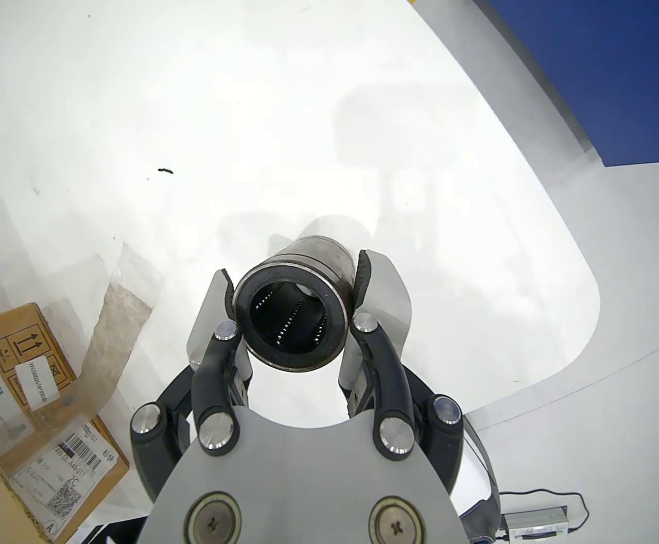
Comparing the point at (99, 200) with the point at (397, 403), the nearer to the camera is the point at (397, 403).
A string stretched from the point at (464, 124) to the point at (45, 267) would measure 37.6 cm.
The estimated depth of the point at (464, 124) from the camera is 12.6 cm.
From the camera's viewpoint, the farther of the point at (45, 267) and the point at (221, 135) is the point at (45, 267).
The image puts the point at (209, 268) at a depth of 18.9 cm.
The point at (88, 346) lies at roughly 25.1 cm from the camera.
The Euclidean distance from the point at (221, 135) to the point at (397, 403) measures 17.6 cm.
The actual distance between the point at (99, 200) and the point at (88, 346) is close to 15.5 cm.
